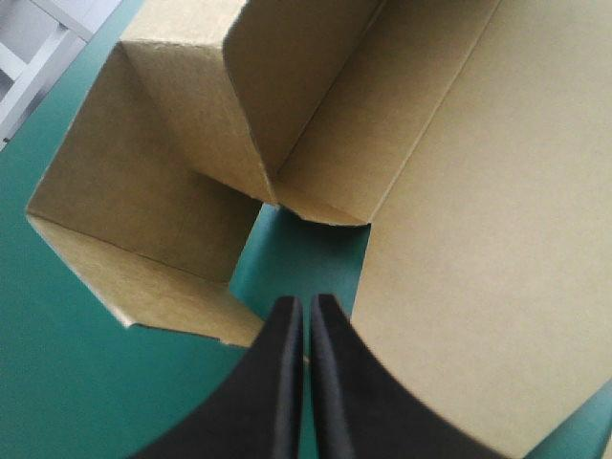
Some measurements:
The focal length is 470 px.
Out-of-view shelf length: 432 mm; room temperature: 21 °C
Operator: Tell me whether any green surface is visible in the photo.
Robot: Yes
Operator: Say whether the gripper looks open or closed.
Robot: Closed, or nearly so
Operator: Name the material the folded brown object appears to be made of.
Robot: Cardboard
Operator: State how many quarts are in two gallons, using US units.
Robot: There are eight US quarts in two US gallons.
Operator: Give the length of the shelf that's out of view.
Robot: 432 mm
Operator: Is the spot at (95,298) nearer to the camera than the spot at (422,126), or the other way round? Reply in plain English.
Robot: The spot at (422,126) is the nearer one.
